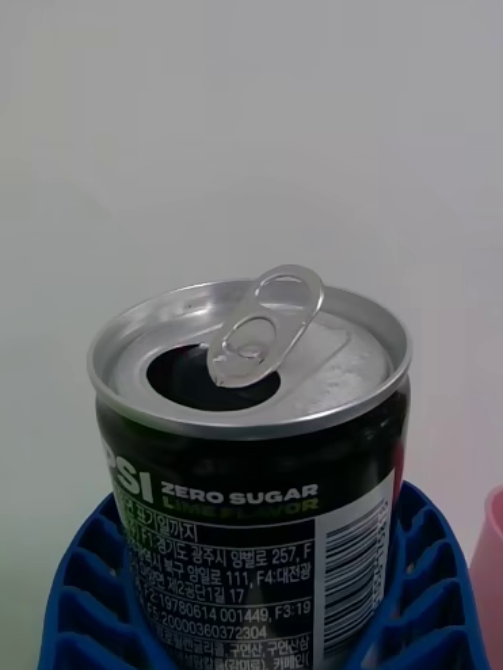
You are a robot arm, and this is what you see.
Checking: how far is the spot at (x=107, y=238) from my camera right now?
roughly 28.2 cm
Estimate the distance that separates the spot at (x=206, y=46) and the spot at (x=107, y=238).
roughly 11.6 cm
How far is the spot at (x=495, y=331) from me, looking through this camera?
roughly 48.2 cm
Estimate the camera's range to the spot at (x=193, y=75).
roughly 28.0 cm
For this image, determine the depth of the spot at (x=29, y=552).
roughly 31.9 cm
